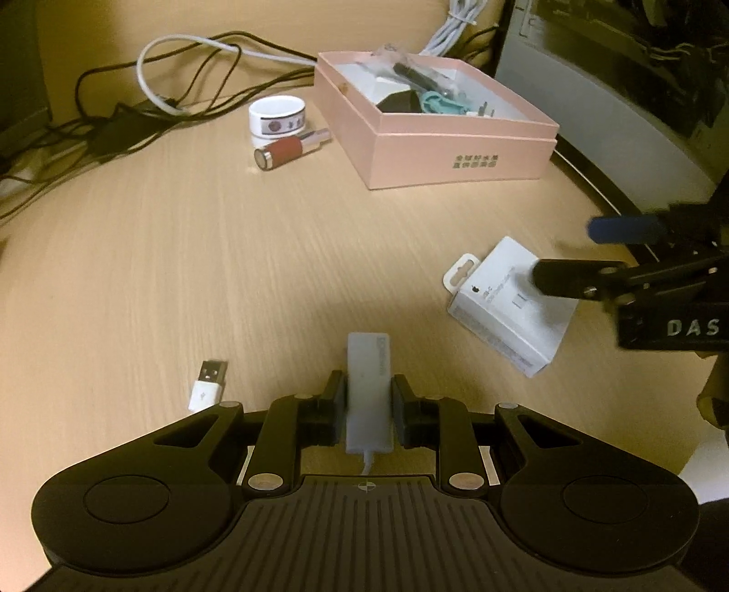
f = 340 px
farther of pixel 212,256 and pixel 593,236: Pixel 212,256
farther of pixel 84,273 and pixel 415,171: Pixel 415,171
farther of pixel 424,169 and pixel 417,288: Pixel 424,169
